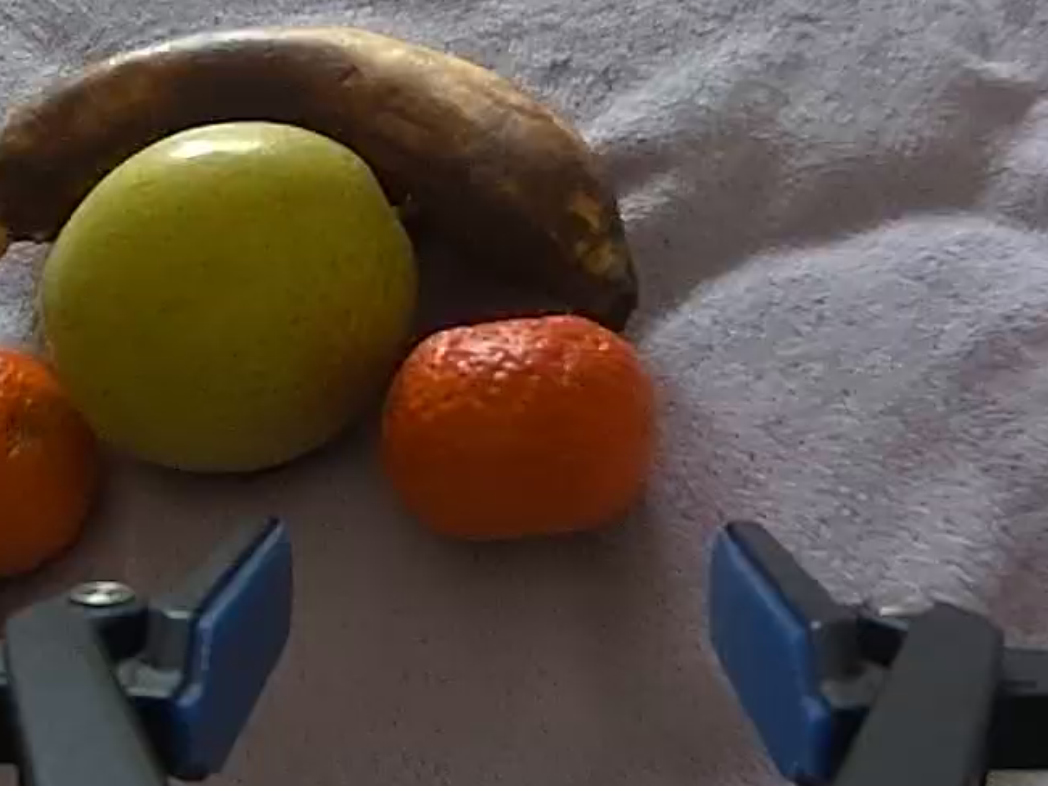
The range from the camera to the yellow-green fruit at x=231, y=284 is 20.5 centimeters.
From the image, the width of the yellow-green fruit at x=231, y=284 is estimated at 6.9 centimeters.
The estimated distance from the browned banana at x=462, y=145 to the yellow-green fruit at x=231, y=284 is 5.1 centimeters.
